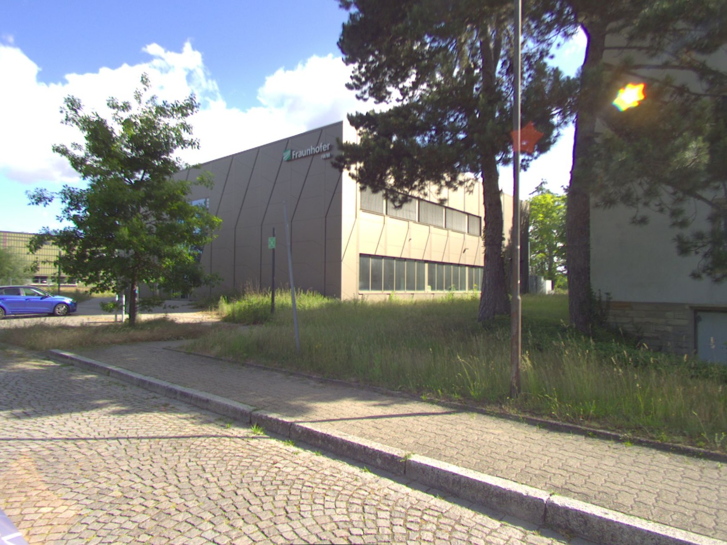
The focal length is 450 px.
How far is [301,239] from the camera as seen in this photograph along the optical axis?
85.2ft

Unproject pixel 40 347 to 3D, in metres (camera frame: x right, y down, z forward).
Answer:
(-7.67, 1.72, 10.29)

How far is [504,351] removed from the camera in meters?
8.97

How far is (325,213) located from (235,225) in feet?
26.4

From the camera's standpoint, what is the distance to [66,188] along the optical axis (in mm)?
11427

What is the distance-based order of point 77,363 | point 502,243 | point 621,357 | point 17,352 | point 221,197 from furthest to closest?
1. point 221,197
2. point 502,243
3. point 17,352
4. point 77,363
5. point 621,357

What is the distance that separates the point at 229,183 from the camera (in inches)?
1193

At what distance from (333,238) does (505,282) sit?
35.8ft

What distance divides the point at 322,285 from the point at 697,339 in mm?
16122

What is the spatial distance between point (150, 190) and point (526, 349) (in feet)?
34.9

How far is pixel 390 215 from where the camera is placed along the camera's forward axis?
28095 millimetres

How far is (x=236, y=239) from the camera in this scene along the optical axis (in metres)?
29.8

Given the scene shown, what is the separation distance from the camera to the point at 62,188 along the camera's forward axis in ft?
37.1

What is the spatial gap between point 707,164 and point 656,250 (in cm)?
1012

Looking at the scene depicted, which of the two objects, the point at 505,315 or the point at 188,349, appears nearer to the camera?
the point at 188,349

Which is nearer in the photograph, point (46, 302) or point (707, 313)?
point (707, 313)

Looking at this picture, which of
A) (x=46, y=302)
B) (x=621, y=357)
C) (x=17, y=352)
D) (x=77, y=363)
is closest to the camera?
(x=621, y=357)

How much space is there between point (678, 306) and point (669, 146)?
9.92 meters

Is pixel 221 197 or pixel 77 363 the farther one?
pixel 221 197

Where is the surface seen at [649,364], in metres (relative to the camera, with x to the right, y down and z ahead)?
(4.58, 1.44, 7.60)

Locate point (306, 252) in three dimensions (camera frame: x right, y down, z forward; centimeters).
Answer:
(-326, -110, 2574)

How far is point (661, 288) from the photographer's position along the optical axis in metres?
15.6

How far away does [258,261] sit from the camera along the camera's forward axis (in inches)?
1112
